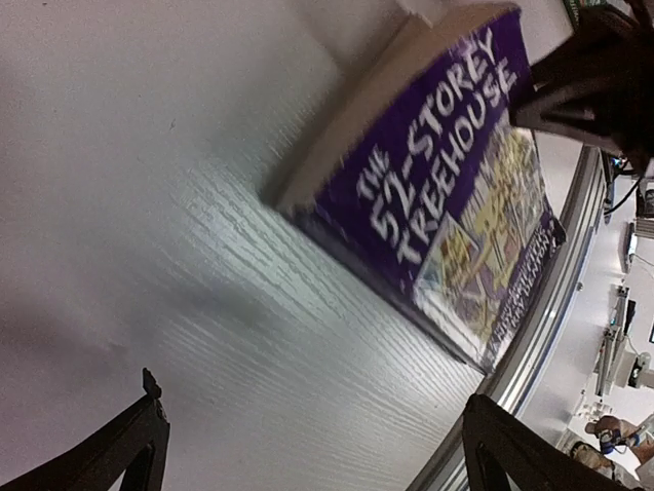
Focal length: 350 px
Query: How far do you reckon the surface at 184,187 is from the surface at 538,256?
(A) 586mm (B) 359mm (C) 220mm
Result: C
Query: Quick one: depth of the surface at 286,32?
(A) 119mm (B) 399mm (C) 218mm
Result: A
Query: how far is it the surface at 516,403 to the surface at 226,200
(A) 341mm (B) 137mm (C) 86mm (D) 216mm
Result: A
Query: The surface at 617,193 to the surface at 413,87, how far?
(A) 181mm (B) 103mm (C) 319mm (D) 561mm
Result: D
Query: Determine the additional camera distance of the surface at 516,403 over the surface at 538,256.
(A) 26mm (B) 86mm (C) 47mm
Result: B
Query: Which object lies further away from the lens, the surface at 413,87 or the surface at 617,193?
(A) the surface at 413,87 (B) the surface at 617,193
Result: B
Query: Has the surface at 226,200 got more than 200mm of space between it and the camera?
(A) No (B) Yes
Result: A
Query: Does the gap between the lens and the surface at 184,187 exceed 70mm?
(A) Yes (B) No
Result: A
